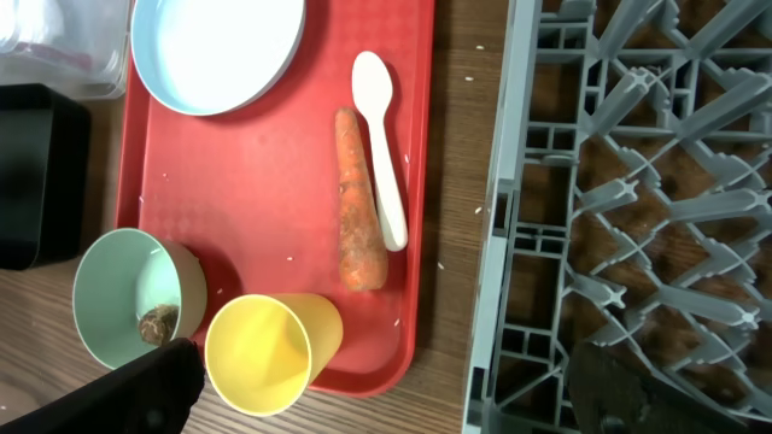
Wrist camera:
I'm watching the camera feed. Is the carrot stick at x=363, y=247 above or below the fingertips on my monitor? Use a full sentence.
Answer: The carrot stick at x=363, y=247 appears above the fingertips in the image.
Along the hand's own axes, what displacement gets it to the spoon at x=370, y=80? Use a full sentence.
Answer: To bring the fingertips to the spoon at x=370, y=80, the gripper must move 11 millimeters left, 40 millimeters up and 256 millimeters forward.
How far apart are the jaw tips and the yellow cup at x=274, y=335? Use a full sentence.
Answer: From the fingertips, the distance to the yellow cup at x=274, y=335 comes to 235 millimeters.
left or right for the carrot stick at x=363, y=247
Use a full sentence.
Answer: With respect to the fingers, the carrot stick at x=363, y=247 is located on the left.
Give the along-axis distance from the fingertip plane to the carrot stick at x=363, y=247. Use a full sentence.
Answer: The remaining forward travel before the fingers are even with the carrot stick at x=363, y=247 is 173 millimeters.
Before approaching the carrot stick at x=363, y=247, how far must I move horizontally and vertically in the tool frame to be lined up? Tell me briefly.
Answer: You'd move 14 millimeters left and 66 millimeters down.
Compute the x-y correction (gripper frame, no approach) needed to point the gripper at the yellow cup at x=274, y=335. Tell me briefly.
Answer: The gripper should go 86 millimeters left and 141 millimeters down.
